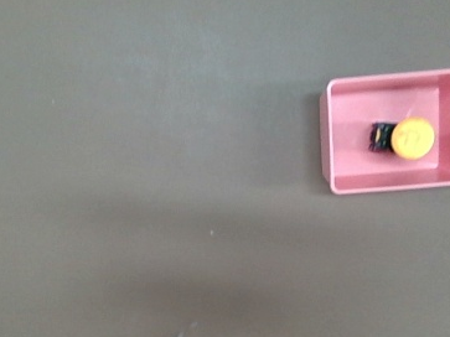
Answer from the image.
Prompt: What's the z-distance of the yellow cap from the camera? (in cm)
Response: 44.4 centimetres

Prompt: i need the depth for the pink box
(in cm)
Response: 49.8 centimetres

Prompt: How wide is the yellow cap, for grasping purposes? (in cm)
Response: 3.9 centimetres

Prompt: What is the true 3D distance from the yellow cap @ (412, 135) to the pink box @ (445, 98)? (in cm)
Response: 9.5 centimetres

